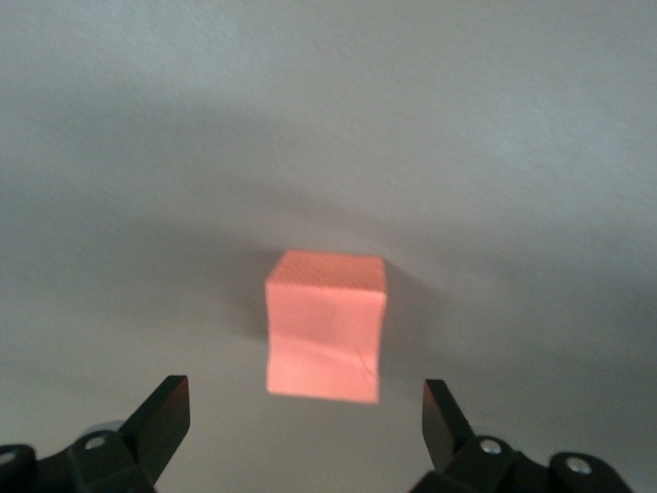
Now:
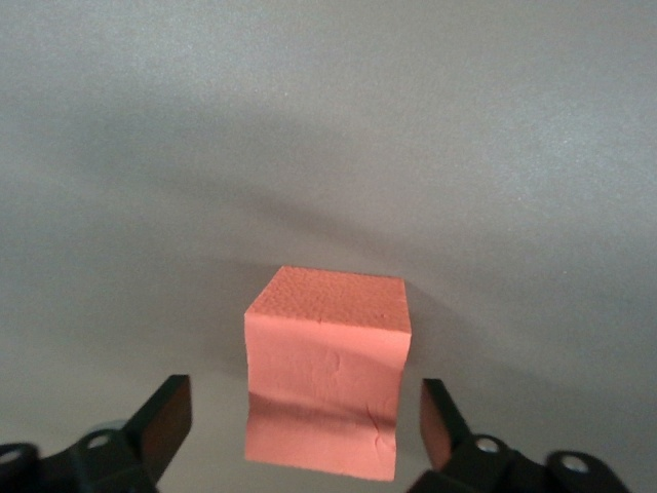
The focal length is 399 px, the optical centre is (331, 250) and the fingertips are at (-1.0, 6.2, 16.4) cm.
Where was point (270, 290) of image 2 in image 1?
[280, 266]
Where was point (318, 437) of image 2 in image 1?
[321, 371]
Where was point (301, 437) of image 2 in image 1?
[308, 371]
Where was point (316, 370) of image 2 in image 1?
[318, 322]
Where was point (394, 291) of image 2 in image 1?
[375, 266]
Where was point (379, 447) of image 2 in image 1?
[366, 377]
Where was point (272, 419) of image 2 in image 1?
[287, 358]
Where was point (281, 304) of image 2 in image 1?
[291, 276]
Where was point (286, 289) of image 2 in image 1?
[293, 265]
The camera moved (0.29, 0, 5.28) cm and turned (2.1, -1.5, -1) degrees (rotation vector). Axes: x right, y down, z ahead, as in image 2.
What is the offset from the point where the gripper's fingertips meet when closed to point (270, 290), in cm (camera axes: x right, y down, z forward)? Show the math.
In image 1: (280, 266)
Lens distortion: small
Corrected for the turn = (280, 266) rotated by (-2.1, 1.5, 1) degrees = (290, 280)
Shift in x = 290 − 270 = 20 px
Pixels from centre = 290 − 331 = -41 px
Depth = (focal length × move right − pixels from centre × move ahead) ÷ shift = (399 × 0.29 − (-41) × 5.28) ÷ 20 = (115.71 − (-216.48)) ÷ 20 = 332.19 ÷ 20 = 16.6 cm
Right of the camera = (x − centre x) × depth ÷ focal length = (270 − 331) × 16.6 ÷ 399 = -2.5 cm
Down from the camera = (y − centre y) × depth ÷ focal length = (290 − 250) × 16.6 ÷ 399 = 1.7 cm
From the fingertips = (right, down, depth) − fingertips = (-2.5, 1.7, 16.6) − (-1.0, 6.2, 16.4) = (-1.5, -4.5, 0.2) cm
Between the fingers? no
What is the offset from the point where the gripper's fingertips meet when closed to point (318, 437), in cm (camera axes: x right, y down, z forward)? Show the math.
In image 1: (321, 371)
Lens distortion: small
Corrected for the turn = (321, 371) rotated by (-2.1, 1.5, 1) degrees = (329, 387)
Shift in y = 387 − 437 = -50 px
Pixels from centre = 387 − 250 = 137 px
Depth = (focal length × move down − pixels from centre × move ahead) ÷ shift = (399 × 0 − 137 × 5.28) ÷ (-50) = (0 − 723.36) ÷ (-50) = -723.36 ÷ (-50) = 14.5 cm
Right of the camera = (x − centre x) × depth ÷ focal length = (318 − 331) × 14.5 ÷ 399 = -0.5 cm
Down from the camera = (y − centre y) × depth ÷ focal length = (437 − 250) × 14.5 ÷ 399 = 6.8 cm
From the fingertips = (right, down, depth) − fingertips = (-0.5, 6.8, 14.5) − (-1.0, 6.2, 16.4) = (0.5, 0.6, -1.9) cm
Between the fingers? yes
